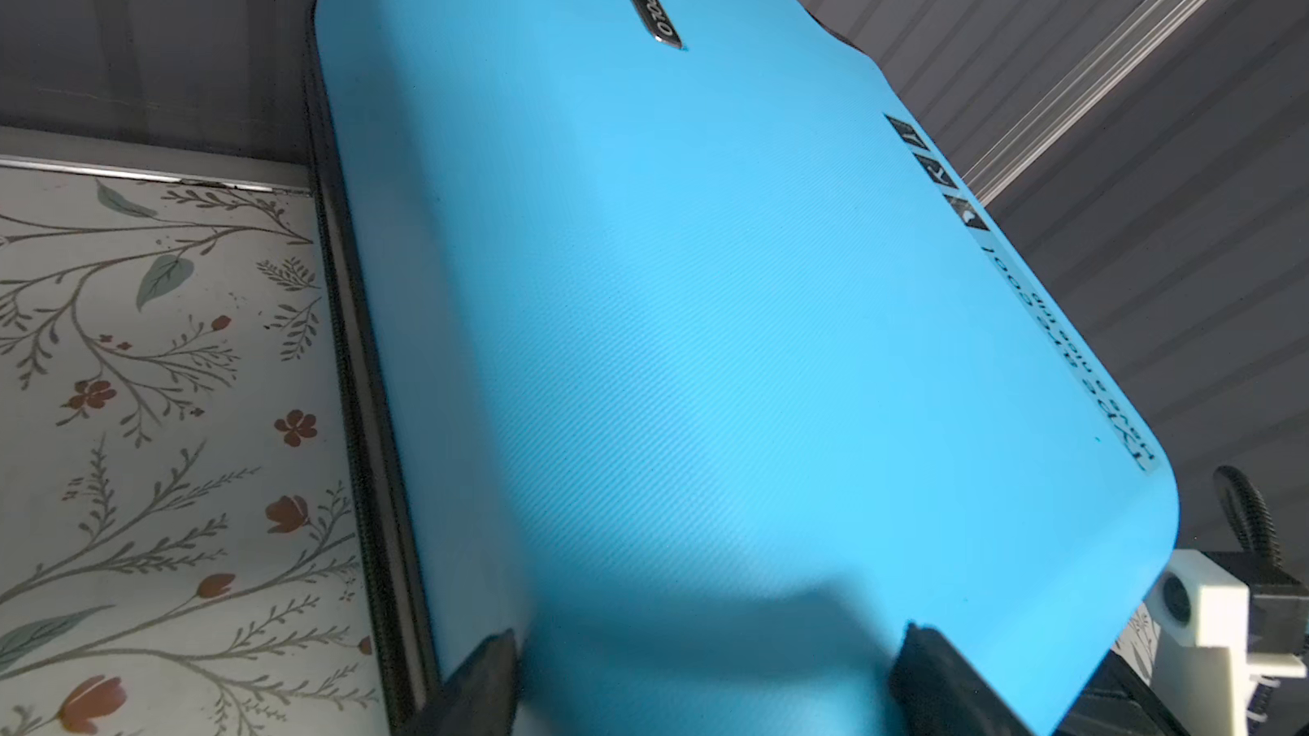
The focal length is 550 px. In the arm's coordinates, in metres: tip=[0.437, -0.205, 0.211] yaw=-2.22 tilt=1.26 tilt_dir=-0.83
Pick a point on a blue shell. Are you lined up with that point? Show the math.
Blue shell: at (729, 326)
Going straight down, the gripper lands at: (703, 666)
Error right in the picture ≈ -0.007 m, after correcting for the viewing angle (in raw pixels, the point is right of the landing spot)
Error up in the picture ≈ 0.054 m
Picture right, in the arm's axes = (cos(yaw), sin(yaw)) = (cos(-2.22), sin(-2.22)) = (-0.605, -0.797)
Picture up, in the arm's axes = (-sin(yaw), cos(yaw)) = (0.797, -0.605)
Move = error right × picture right + error up × picture up = -0.007 × (-0.605, -0.797) + 0.054 × (0.797, -0.605) = (0.047, -0.027) m
Target = tip + move = (0.437, -0.205) + (0.047, -0.027) = (0.484, -0.232) m
Distance to move = √(0.047² + (-0.027)²) = 0.054 m
Lined up (within 0.02 m)? 0.054 ≥ 0.02, so no
